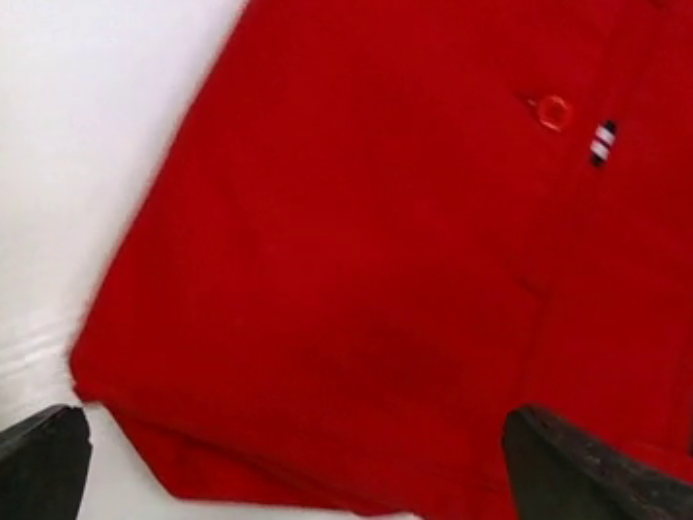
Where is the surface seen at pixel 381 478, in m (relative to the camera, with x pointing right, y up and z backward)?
(0.013, -0.081, -0.277)

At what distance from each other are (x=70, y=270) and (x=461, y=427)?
0.523 ft

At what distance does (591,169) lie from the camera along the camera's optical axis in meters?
0.312

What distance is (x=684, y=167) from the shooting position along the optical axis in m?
0.321

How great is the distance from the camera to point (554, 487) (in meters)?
0.120

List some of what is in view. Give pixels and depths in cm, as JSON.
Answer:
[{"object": "red cloth", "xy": [476, 206], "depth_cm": 30.0}]

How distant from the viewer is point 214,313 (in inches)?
10.79

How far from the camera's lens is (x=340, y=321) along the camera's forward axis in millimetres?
279

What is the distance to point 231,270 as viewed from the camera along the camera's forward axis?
0.911ft

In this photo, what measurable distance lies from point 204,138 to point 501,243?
12.0 centimetres

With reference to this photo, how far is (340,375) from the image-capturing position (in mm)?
278

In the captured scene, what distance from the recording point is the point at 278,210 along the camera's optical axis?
0.285m

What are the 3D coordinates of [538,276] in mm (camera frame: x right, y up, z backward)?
(75, -7, -300)

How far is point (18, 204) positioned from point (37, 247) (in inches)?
0.69

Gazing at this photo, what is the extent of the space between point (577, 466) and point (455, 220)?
19.4 cm
